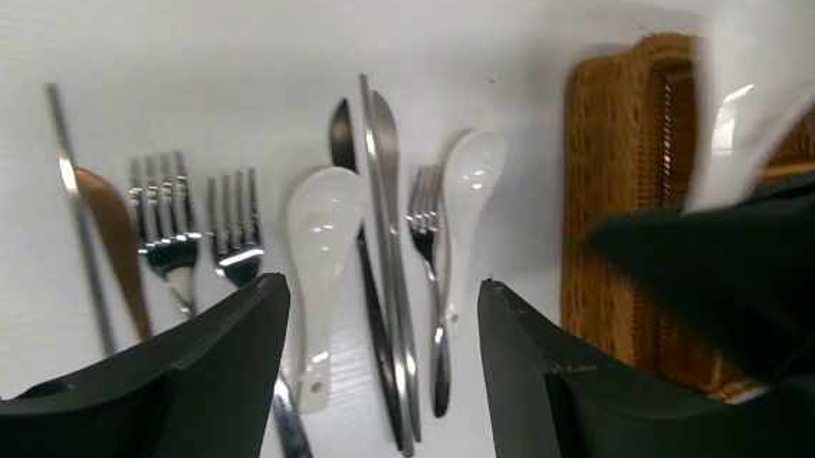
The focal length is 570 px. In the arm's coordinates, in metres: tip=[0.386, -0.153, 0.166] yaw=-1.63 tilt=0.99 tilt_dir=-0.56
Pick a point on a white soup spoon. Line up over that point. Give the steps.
White soup spoon: pixel (322, 237)
Going straight down, the gripper lands at: (208, 245)
Gap right in the image ≈ 0.058 m
Gap up in the image ≈ 0.001 m
Image right, in the arm's axes = (cos(yaw), sin(yaw)) = (cos(-1.63), sin(-1.63)) = (-0.059, -0.998)
Image up, in the arm's axes = (-sin(yaw), cos(yaw)) = (0.998, -0.059)
Move = gap right × image right + gap up × image up = 0.058 × (-0.059, -0.998) + 0.001 × (0.998, -0.059) = (-0.002, -0.058) m
Goal = tip + move = (0.386, -0.153) + (-0.002, -0.058) = (0.384, -0.211) m
Distance to move = √((-0.002)² + (-0.058)²) = 0.058 m
Lined up before moving (within 0.02 m)? 0.058 ≥ 0.02, so no
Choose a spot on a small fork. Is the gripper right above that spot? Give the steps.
Small fork: pixel (429, 250)
Going straight down, the gripper lands at: (208, 245)
Gap right in the image ≈ 0.134 m
Gap up in the image ≈ -0.010 m
Image right, in the arm's axes = (cos(yaw), sin(yaw)) = (cos(-1.63), sin(-1.63)) = (-0.059, -0.998)
Image up, in the arm's axes = (-sin(yaw), cos(yaw)) = (0.998, -0.059)
Move = gap right × image right + gap up × image up = 0.134 × (-0.059, -0.998) + (-0.010) × (0.998, -0.059) = (-0.018, -0.133) m
Goal = tip + move = (0.386, -0.153) + (-0.018, -0.133) = (0.368, -0.286) m
Distance to move = √((-0.018)² + (-0.133)²) = 0.134 m
Lined up (within 0.02 m)? 0.134 ≥ 0.02, so no
